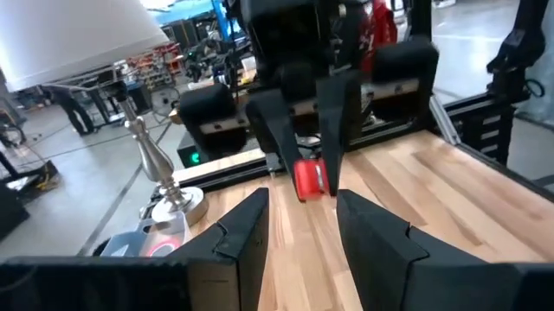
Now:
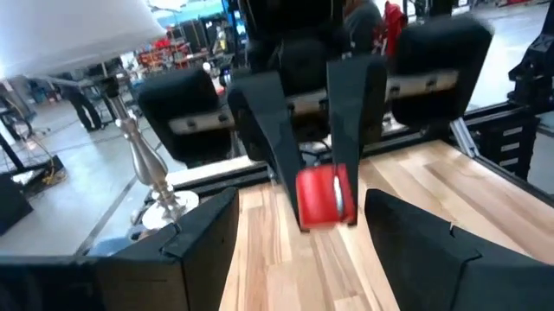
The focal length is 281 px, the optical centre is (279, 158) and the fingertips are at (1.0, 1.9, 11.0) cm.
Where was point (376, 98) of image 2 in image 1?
[354, 105]
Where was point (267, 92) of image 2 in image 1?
[273, 104]
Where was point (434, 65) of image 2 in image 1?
[399, 75]
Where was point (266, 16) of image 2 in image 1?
[269, 45]
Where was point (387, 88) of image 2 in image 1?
[363, 95]
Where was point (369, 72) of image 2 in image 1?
[347, 87]
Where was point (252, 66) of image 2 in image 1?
[260, 83]
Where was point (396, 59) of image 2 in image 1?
[371, 70]
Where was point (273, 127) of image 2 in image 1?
[278, 129]
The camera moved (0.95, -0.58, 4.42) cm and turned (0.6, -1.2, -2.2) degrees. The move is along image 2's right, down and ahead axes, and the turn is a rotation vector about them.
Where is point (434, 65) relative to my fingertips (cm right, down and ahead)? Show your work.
Same point in image 1: (399, 75)
Lens distortion: small, but there's too little parallax to triangulate reliably
Estimated depth ≈ 15.2 cm
Right of the camera = (x - centre x) × depth / focal length = (434 - 279) × 15.2 / 281 = 8.4 cm
Down from the camera = (y - centre y) × depth / focal length = (65 - 158) × 15.2 / 281 = -5.0 cm
From the fingertips = (right, down, depth) - fingertips = (8.4, -5.0, 15.2) - (1.0, 1.9, 11.0) = (7.4, -6.9, 4.2) cm
Between the fingers? no
